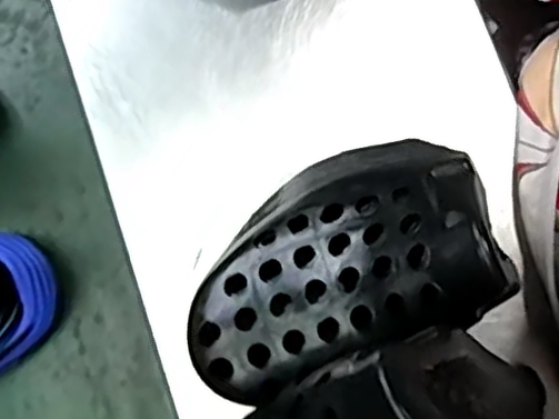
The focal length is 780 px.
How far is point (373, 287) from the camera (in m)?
0.261
